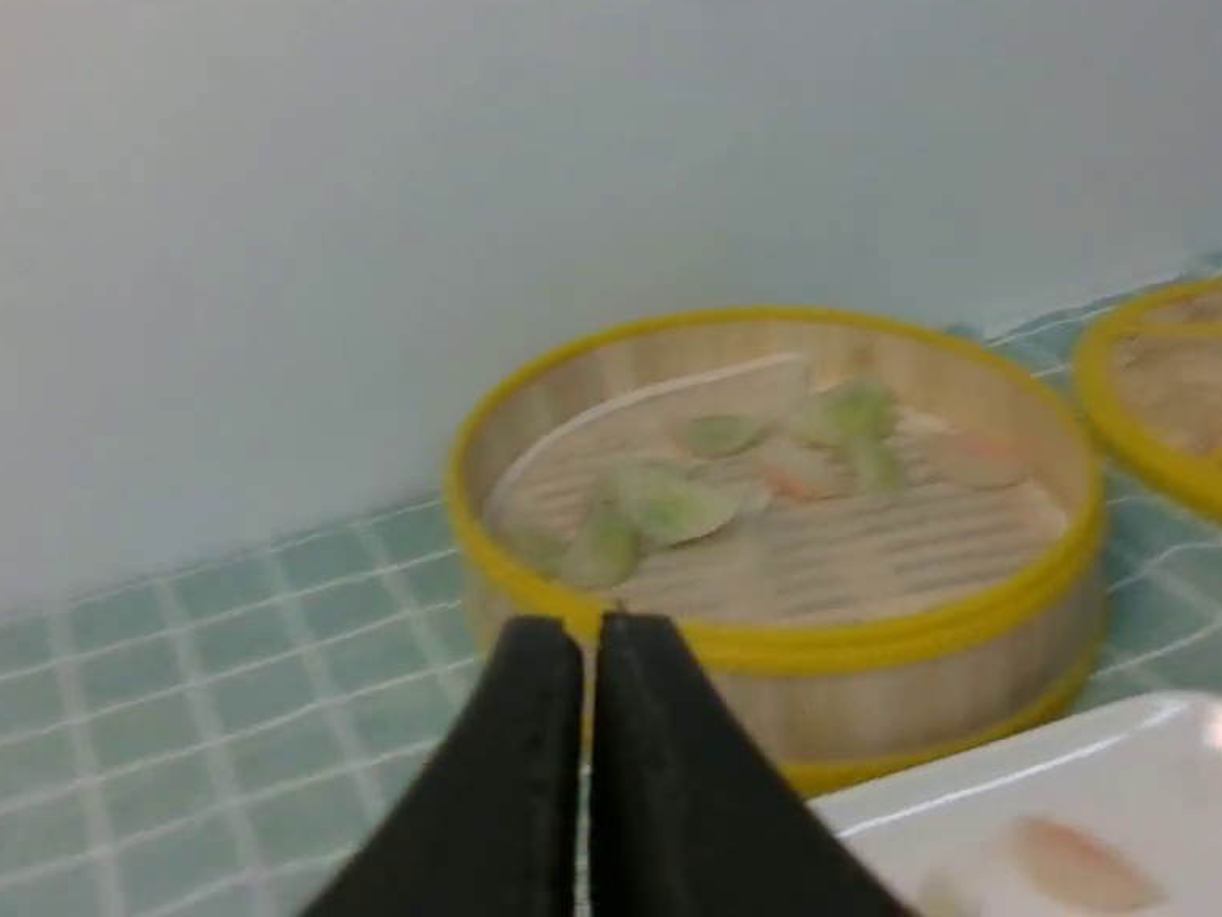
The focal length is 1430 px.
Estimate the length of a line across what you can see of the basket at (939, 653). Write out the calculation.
Actual span ≈ 23.0 cm
Edges: (461, 551), (1097, 551)
Span in pixels = 1097 − 461 = 636 px
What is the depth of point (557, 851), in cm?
8.1
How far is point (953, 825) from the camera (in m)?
0.468
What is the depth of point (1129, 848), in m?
0.460
